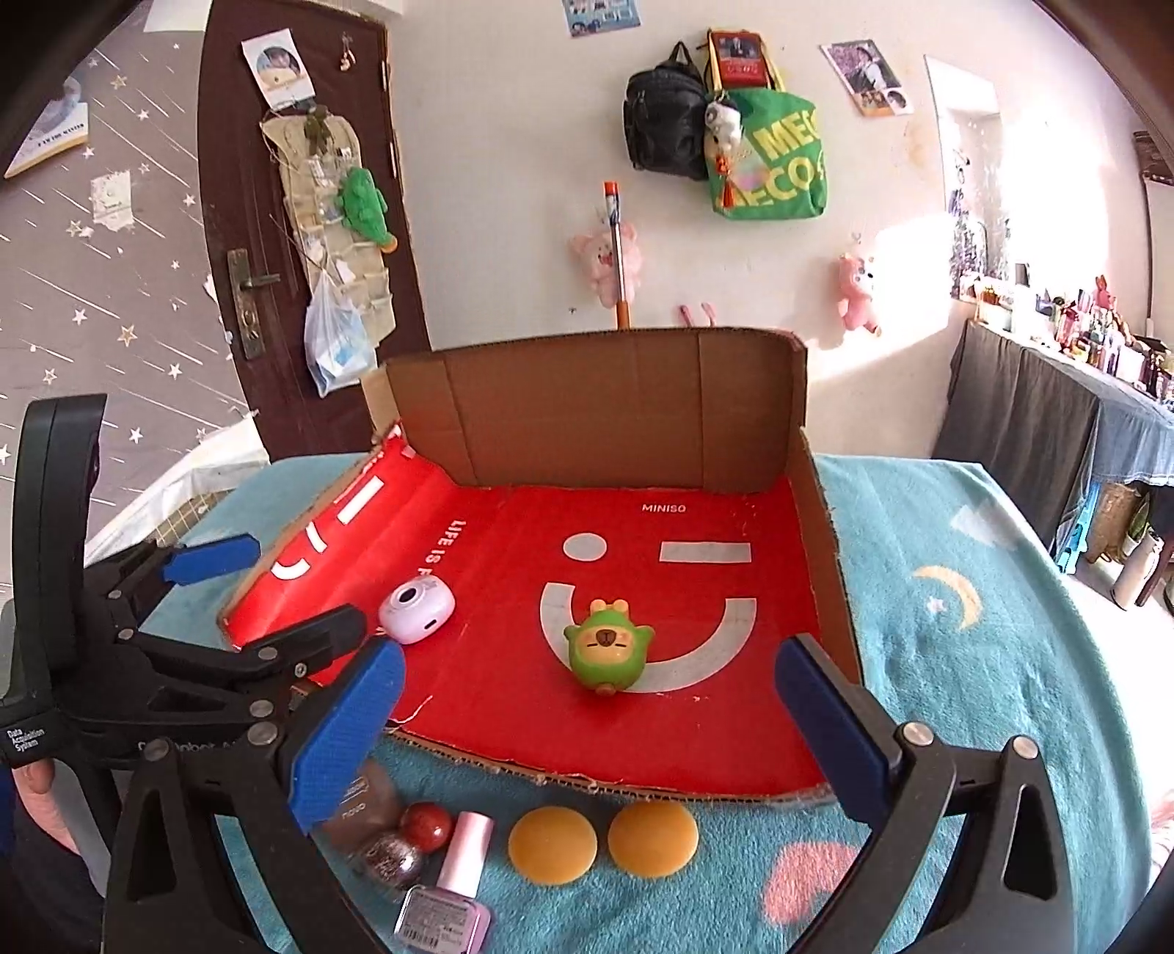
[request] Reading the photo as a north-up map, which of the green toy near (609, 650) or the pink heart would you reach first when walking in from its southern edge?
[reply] the pink heart
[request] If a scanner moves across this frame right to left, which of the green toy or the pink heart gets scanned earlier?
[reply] the pink heart
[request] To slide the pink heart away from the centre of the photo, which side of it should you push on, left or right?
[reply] left
